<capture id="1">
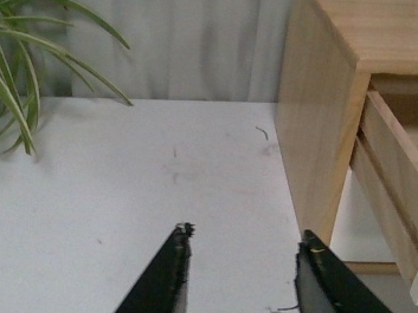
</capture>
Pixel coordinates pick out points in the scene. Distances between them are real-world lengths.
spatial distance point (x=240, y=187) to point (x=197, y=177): 5.1 cm
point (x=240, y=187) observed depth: 54.2 cm
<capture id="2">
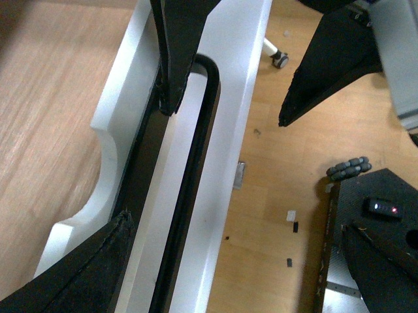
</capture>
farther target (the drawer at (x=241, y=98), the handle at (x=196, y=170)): the drawer
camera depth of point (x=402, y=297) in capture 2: 7.2 cm
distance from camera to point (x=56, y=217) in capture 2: 17.7 cm
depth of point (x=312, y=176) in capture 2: 99.4 cm
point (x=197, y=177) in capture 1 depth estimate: 55.2 cm
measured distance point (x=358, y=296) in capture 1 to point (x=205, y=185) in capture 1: 46.2 cm
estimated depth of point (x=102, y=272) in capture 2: 8.0 cm
